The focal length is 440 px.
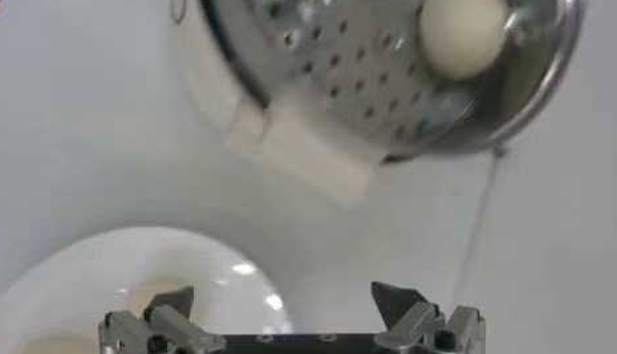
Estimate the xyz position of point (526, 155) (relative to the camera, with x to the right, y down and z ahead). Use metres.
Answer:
(0.304, -0.029, 0.647)

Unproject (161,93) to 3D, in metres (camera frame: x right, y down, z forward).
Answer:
(-0.145, -0.082, 0.420)

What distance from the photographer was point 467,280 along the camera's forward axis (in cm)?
59.1

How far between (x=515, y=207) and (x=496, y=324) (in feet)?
0.533

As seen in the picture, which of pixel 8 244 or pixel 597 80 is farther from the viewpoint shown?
pixel 597 80

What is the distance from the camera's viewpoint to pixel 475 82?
0.392 meters

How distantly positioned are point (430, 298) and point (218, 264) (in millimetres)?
292

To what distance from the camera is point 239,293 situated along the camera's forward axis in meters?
0.436

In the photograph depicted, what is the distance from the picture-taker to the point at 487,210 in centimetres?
60.9

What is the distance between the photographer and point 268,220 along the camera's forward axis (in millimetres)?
469

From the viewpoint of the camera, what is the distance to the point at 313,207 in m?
0.495

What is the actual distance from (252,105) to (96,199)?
0.195 meters

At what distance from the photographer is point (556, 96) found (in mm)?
673

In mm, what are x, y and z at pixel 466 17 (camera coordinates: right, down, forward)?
(127, -129, 372)

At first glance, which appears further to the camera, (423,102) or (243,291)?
(243,291)

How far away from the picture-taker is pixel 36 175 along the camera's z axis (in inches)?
14.48

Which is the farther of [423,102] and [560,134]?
[560,134]

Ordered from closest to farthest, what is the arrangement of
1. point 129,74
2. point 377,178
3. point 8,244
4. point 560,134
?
point 8,244, point 129,74, point 377,178, point 560,134

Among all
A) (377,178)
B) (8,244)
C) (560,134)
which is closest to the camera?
(8,244)

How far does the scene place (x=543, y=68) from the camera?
35.3cm

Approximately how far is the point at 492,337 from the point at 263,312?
0.350 m

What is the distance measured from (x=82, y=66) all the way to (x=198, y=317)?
0.866 ft

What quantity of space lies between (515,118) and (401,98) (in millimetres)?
86
